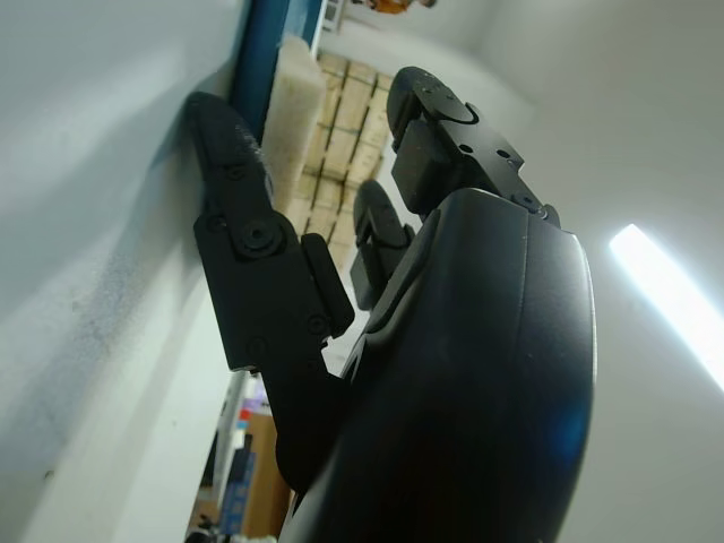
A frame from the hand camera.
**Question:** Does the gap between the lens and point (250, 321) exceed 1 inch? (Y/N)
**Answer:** Y

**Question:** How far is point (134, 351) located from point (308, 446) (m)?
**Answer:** 0.069 metres

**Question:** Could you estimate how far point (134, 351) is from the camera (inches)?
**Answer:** 4.1 inches

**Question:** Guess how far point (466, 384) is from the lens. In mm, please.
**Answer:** 54 millimetres

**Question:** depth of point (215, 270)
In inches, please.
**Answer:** 3.0 inches

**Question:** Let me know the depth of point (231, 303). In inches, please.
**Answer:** 2.9 inches

